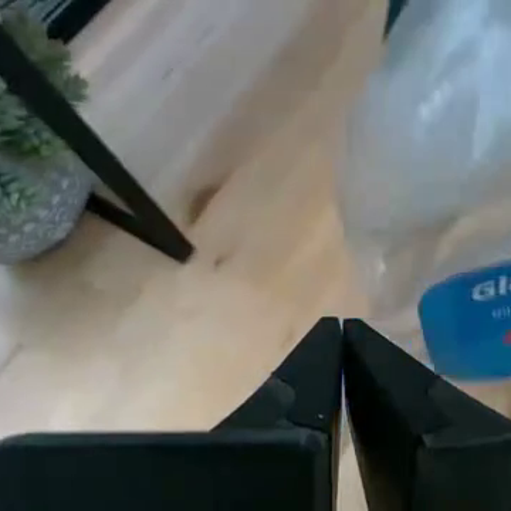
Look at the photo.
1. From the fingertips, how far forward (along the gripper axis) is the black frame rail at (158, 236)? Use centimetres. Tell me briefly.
Something like 12.6 centimeters.
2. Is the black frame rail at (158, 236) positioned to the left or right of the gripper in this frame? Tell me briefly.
Should be left.
